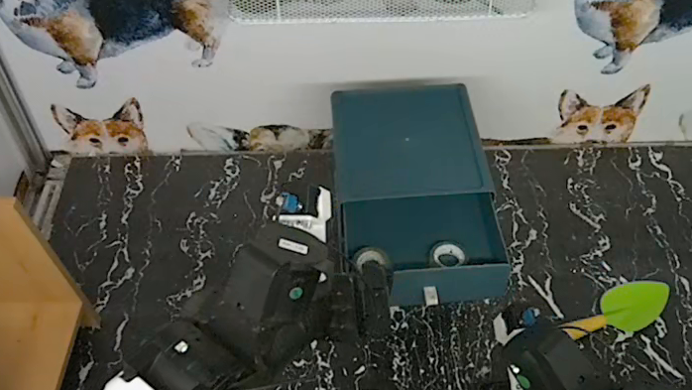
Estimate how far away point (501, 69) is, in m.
1.167
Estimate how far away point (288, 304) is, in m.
0.560
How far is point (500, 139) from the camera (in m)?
1.286
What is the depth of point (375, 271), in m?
0.675
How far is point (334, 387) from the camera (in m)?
0.971
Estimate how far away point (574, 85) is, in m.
1.203
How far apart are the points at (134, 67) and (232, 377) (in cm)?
75.6
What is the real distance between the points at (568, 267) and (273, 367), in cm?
63.5
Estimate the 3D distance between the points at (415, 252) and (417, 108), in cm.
20.7
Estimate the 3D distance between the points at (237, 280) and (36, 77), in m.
0.770
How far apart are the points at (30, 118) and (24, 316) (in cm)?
38.4
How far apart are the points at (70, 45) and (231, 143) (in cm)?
29.6
